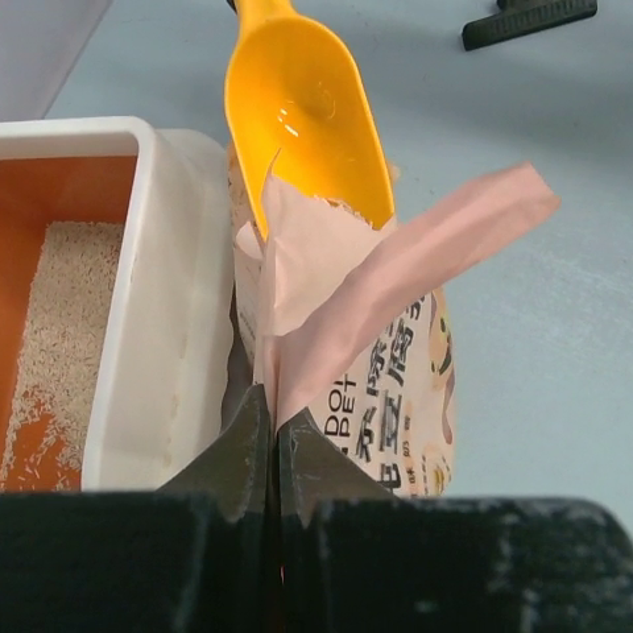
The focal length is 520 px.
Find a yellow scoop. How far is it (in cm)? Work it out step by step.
Pixel: (296, 102)
Edge pixels: (232, 135), (366, 97)
Size in the image = sqrt((366 - 232)^2 + (135 - 97)^2) = 139 px
Actual size: about 5.8 cm
Distance from the camera = focal length * actual size / size in the image = 520 * 5.8 / 139 = 21.7 cm
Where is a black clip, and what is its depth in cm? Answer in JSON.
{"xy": [495, 32], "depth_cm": 42.4}
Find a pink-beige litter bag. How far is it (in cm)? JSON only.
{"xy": [346, 332], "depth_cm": 11.0}
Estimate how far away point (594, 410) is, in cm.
36.0
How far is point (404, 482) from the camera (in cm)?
21.5
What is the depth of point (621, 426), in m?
0.353
